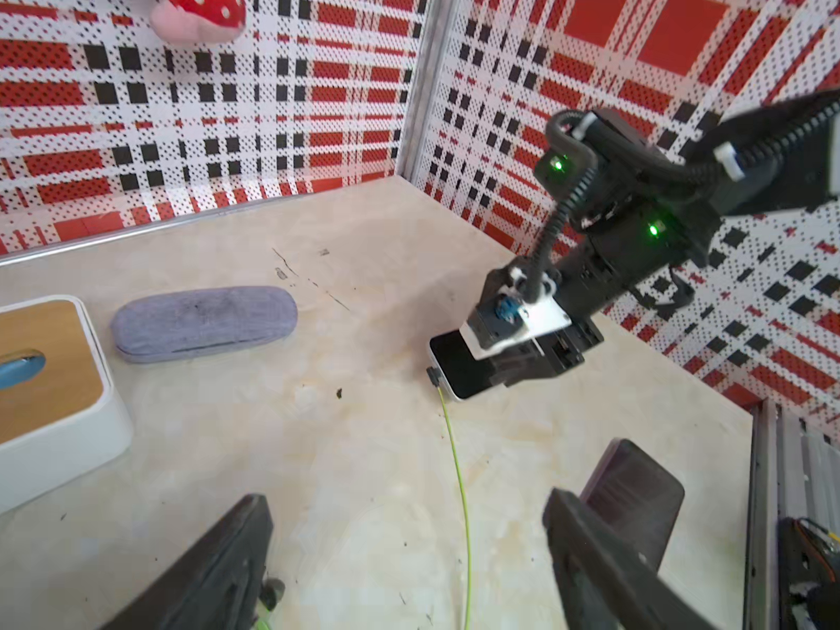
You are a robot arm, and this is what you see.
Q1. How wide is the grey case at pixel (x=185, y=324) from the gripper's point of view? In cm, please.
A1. Around 6.1 centimeters, I'd say.

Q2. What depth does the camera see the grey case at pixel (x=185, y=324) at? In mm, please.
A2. 328 millimeters.

